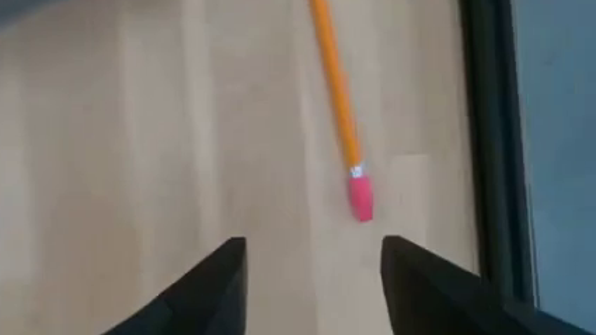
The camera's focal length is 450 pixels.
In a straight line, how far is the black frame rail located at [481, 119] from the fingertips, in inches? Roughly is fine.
The gap is 7 inches.

